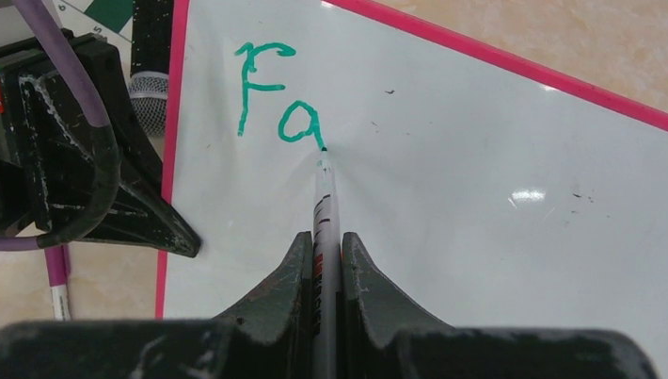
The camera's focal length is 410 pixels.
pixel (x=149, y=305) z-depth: 33.6 cm
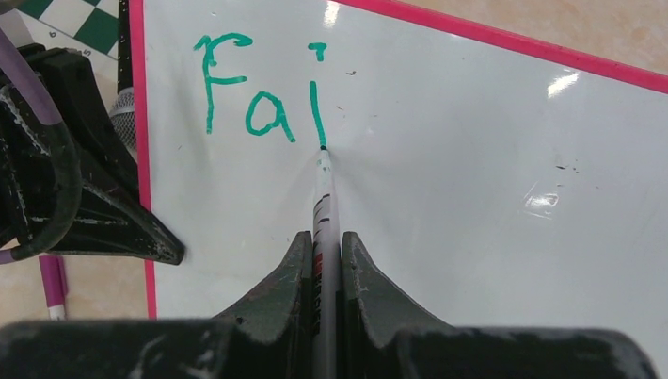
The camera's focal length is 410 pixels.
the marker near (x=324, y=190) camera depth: 18.2 cm
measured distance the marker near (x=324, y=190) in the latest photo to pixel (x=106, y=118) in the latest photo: 14.0 cm
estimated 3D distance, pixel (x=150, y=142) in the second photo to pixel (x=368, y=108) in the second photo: 11.1 cm
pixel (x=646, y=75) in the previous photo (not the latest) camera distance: 42.4 cm
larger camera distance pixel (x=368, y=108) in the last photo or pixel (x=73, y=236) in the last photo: Pixel (x=73, y=236) in the last photo
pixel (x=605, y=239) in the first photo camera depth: 19.7 cm
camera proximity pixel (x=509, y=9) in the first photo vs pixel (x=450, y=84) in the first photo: Pixel (x=450, y=84) in the first photo
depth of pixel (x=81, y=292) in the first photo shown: 33.2 cm
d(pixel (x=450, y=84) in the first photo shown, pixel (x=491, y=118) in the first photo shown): 2.4 cm
